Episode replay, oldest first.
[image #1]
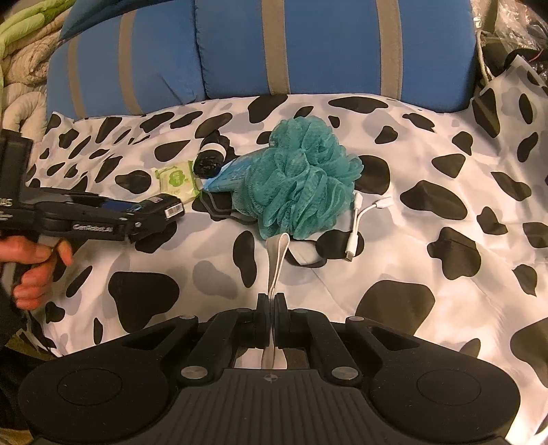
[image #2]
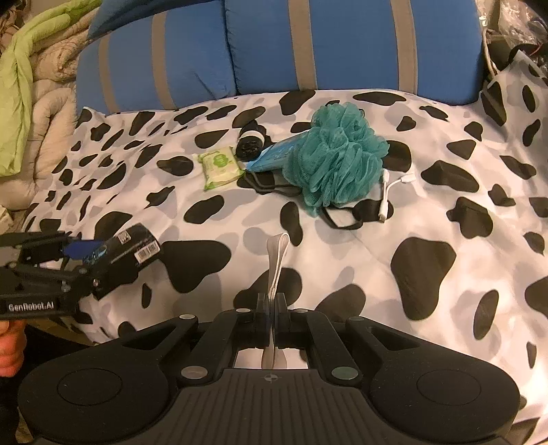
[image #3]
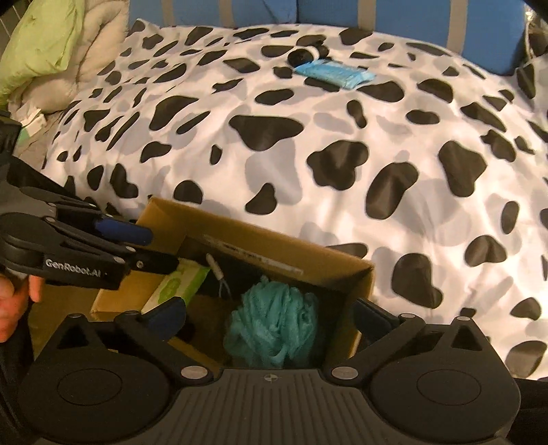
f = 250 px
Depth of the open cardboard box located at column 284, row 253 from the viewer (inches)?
9.7 inches.

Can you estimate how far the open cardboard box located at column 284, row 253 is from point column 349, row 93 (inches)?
10.7 inches.

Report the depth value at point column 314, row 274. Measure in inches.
10.1 inches.

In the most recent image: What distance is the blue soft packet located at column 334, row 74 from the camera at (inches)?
13.8 inches.

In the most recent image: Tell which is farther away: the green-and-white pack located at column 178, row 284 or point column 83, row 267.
The green-and-white pack located at column 178, row 284.

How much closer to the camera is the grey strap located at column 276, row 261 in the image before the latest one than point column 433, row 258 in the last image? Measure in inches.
2.7 inches.

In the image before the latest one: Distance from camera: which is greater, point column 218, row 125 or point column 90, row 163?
Point column 90, row 163.

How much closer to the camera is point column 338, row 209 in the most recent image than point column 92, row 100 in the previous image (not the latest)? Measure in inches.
12.8 inches.

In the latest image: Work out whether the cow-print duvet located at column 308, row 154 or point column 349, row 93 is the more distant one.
Point column 349, row 93.

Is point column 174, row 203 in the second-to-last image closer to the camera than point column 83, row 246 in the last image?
No.

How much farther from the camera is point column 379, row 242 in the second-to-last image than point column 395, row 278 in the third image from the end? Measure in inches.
1.6 inches.

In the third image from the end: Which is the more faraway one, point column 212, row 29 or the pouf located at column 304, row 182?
Point column 212, row 29.

